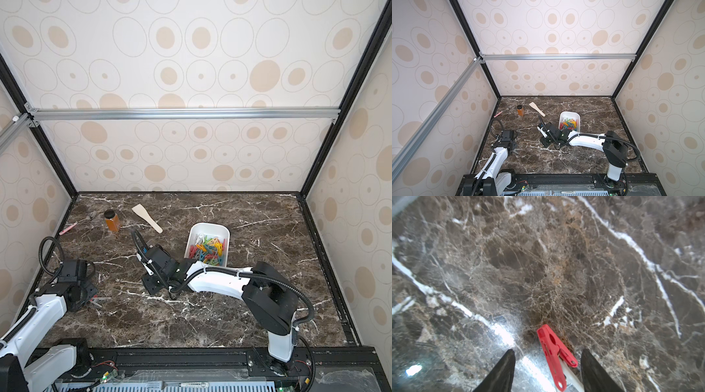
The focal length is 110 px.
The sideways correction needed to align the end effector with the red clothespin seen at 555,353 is 0.008 m to the right.
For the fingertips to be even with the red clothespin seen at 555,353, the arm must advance 0.008 m.
